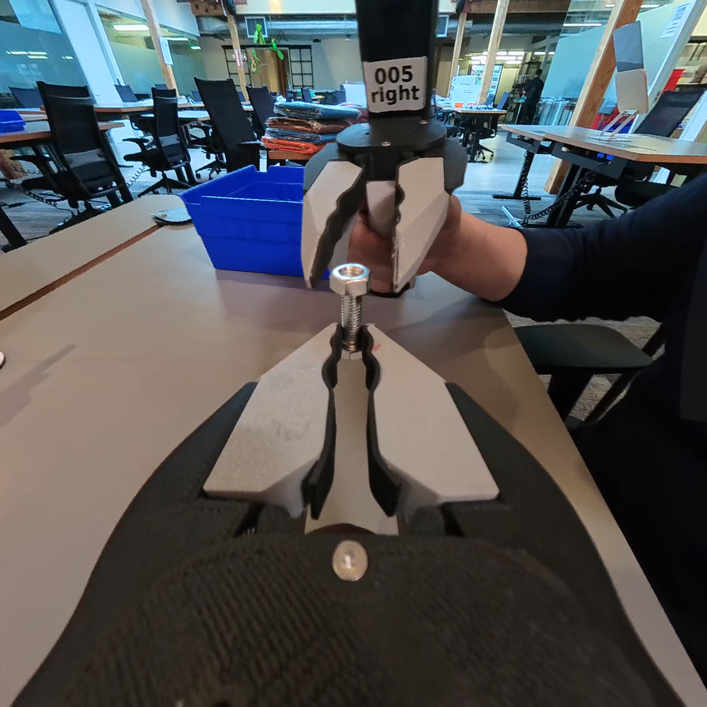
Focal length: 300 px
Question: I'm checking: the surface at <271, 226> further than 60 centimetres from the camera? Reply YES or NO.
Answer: NO

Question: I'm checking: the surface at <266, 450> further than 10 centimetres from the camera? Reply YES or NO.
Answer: NO

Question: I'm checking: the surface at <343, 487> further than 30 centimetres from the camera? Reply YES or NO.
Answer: NO

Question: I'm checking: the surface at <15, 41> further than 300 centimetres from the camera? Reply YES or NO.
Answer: YES

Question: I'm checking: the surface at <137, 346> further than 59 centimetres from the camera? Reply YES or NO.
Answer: NO

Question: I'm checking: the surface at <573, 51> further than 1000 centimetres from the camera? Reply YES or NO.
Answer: NO

